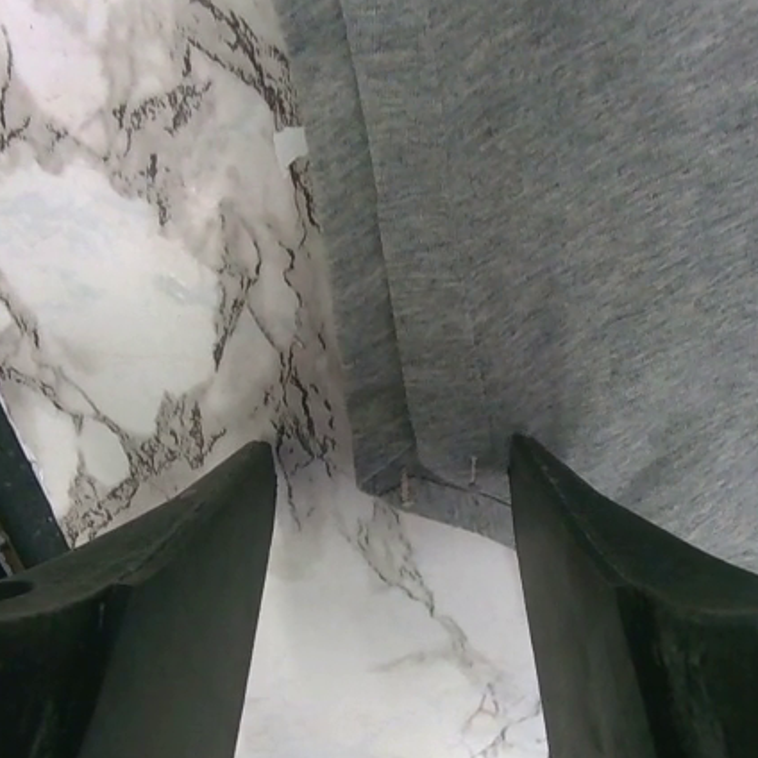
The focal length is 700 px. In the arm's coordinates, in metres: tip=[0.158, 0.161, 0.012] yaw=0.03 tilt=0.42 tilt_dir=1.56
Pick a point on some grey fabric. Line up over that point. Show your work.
Grey fabric: pixel (680, 161)
Where the gripper would land: (393, 447)
Offset right in the picture: about 0.053 m
Offset up in the picture: about 0.059 m
Picture right, in the arm's axes = (cos(yaw), sin(yaw)) = (cos(0.03), sin(0.03)) = (1.000, 0.030)
Picture up, in the arm's axes = (-sin(yaw), cos(yaw)) = (-0.030, 1.000)
Move = offset right * picture right + offset up * picture up = 0.053 * (1.000, 0.030) + 0.059 * (-0.030, 1.000) = (0.051, 0.061) m
Target = tip + move = (0.158, 0.161) + (0.051, 0.061) = (0.209, 0.222) m
Distance to move = sqrt(0.051^2 + 0.061^2) = 0.080 m
Lined up already (within 0.02 m)? 0.080 >= 0.02, so no
